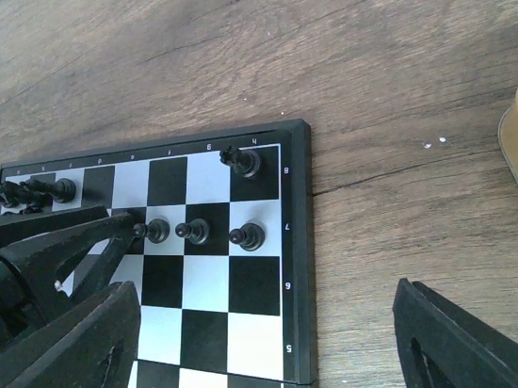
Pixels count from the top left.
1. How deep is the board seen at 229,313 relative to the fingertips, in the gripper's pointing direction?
Around 8.3 cm to go.
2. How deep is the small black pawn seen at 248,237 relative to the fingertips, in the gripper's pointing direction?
Around 9.5 cm to go.
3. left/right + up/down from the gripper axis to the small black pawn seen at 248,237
The gripper should go 0.9 cm left and 4.6 cm down.
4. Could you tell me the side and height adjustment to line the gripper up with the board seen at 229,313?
I'd say 2.0 cm left and 8.9 cm down.
